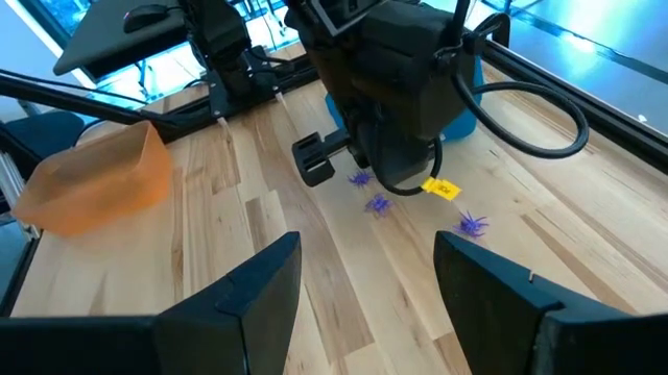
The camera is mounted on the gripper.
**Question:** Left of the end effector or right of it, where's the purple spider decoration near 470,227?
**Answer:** Hmm, right.

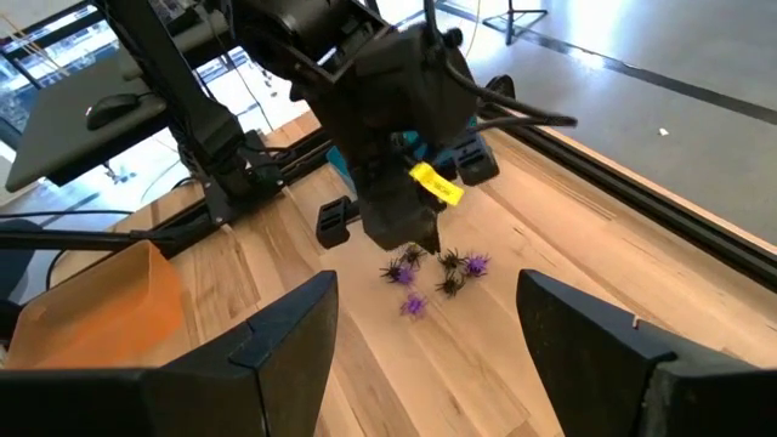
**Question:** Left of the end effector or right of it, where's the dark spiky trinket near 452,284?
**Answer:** Hmm, right.

